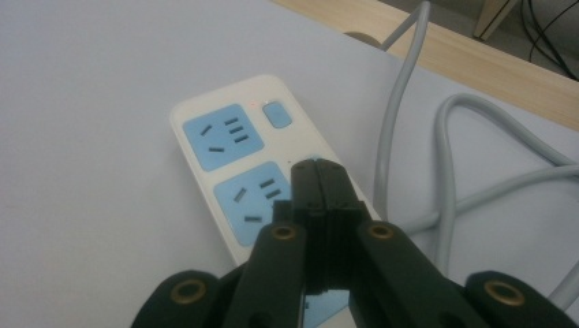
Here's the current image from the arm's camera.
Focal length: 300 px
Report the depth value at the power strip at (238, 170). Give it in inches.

5.9 in

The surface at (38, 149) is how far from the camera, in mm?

176 mm

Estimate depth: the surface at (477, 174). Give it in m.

0.196 m

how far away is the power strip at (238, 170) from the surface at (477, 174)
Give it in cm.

15.8 cm

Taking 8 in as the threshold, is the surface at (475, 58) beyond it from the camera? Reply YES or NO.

YES

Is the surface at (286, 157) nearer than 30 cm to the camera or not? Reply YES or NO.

YES

